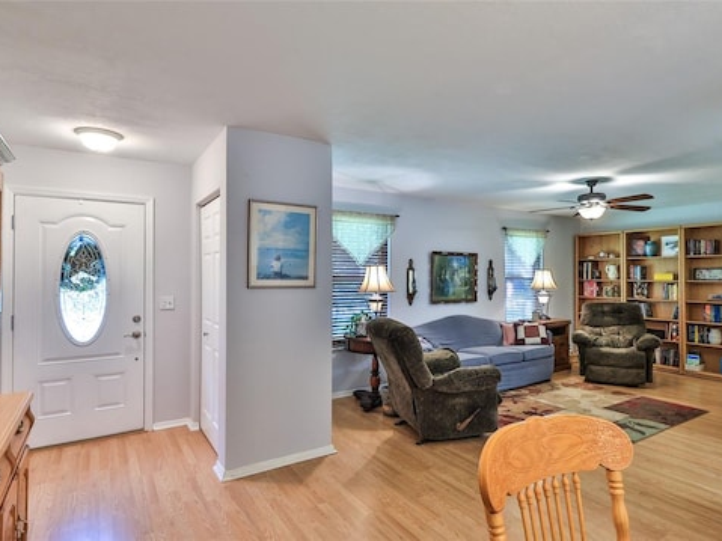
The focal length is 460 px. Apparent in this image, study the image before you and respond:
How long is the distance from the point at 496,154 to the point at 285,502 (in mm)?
3002

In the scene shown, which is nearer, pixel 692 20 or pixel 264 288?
pixel 692 20

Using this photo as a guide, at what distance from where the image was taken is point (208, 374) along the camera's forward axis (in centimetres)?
368

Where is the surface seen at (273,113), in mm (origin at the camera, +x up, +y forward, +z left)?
(985, 2879, 546)

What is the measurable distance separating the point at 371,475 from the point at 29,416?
200 cm

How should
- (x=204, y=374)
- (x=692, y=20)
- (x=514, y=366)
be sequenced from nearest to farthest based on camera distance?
(x=692, y=20)
(x=204, y=374)
(x=514, y=366)

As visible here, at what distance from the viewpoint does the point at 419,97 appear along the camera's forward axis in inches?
101

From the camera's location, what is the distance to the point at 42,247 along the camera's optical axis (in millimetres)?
3659

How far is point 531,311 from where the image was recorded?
7.08 meters

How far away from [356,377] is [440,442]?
175 cm

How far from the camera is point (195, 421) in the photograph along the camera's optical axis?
407cm

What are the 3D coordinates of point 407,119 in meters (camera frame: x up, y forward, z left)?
(0.98, 2.94, -0.31)

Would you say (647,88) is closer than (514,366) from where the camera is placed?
Yes

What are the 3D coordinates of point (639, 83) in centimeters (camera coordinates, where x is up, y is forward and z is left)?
(98, 233, -146)

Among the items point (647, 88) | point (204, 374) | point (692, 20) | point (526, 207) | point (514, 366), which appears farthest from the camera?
point (526, 207)

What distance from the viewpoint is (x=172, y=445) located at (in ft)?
12.1

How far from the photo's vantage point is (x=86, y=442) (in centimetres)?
374

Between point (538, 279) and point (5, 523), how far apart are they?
633 cm

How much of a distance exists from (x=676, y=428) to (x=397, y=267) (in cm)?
324

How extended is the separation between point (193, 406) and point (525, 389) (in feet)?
12.0

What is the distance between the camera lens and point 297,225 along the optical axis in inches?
134

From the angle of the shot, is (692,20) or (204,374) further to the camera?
(204,374)

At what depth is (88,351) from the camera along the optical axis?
12.4 feet
